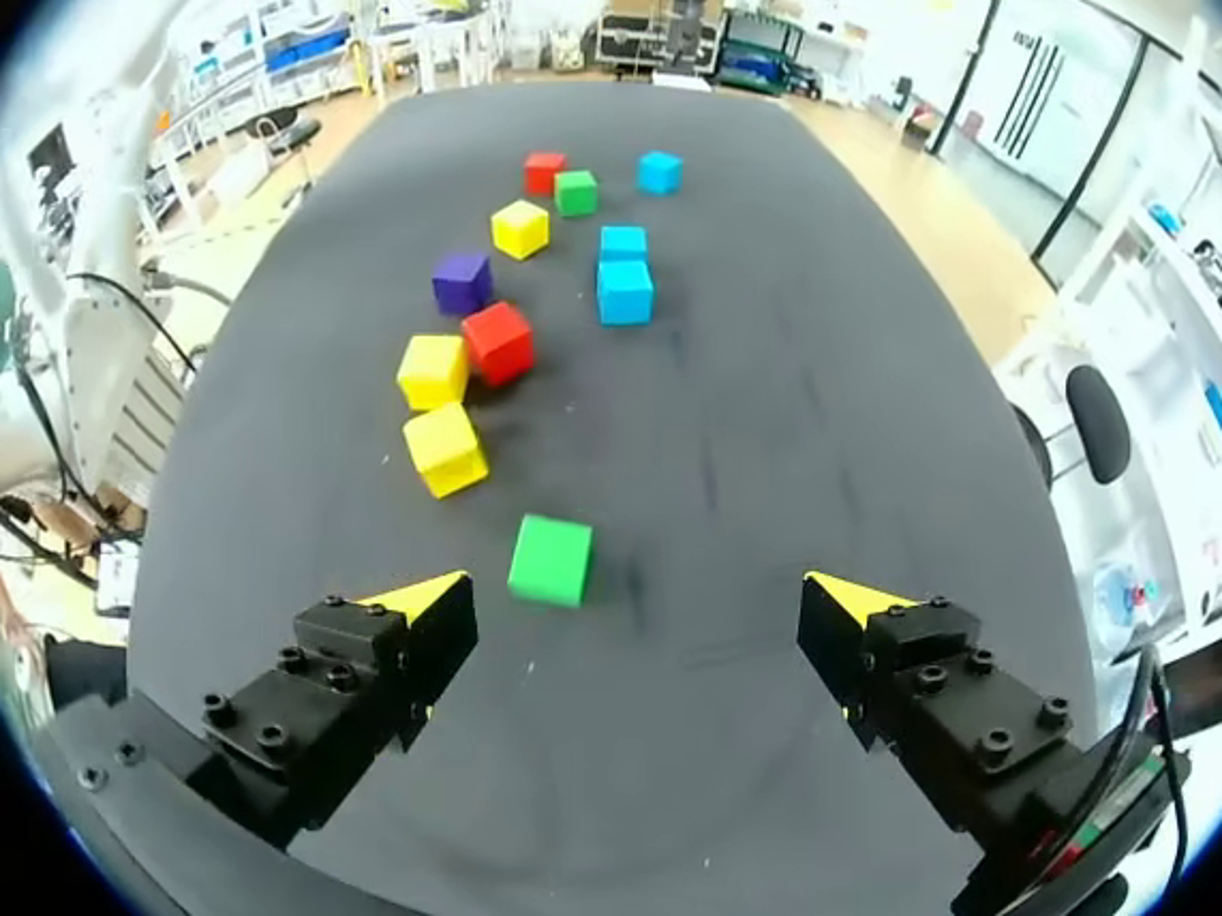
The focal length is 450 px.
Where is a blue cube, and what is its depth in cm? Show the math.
Location: (623, 281)
Opposite edges: (598, 292), (653, 292)
Span in the image = 653 - 598 = 55 px
Actual span ≈ 3.4 cm
Depth = focal length × actual span / span in the image = 450 × 3.4 / 55 = 27.8 cm
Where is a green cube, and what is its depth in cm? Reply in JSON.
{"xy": [551, 548], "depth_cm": 17.5}
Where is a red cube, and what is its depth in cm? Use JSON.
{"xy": [495, 330], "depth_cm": 23.4}
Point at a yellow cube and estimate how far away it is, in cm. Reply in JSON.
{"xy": [441, 441], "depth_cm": 19.3}
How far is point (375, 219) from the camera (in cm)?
33.0
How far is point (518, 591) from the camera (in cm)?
17.5
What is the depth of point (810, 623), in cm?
9.7
